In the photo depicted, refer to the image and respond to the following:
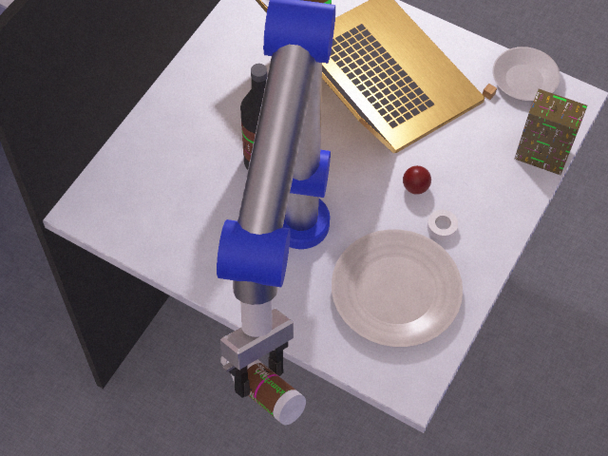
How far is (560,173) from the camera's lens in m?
2.29

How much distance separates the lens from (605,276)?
3.17m

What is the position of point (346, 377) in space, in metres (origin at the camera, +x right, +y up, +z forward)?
(0.078, -0.276, 2.076)

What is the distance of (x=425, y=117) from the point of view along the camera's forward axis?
2354mm

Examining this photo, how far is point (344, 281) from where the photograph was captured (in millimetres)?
2160

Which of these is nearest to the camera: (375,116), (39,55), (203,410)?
(39,55)

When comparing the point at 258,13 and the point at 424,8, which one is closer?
the point at 258,13

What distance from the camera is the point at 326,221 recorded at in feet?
7.22

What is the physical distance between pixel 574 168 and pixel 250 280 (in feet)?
6.42

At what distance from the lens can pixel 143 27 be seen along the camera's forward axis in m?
2.24

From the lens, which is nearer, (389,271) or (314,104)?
(314,104)

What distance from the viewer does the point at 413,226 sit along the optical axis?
2.24 metres

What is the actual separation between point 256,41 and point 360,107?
28.9 cm

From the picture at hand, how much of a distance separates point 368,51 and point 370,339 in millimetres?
682

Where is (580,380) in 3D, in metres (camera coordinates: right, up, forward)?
(0.743, -0.409, 3.019)

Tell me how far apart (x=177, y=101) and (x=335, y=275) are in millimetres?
535

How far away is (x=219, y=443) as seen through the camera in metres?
2.92
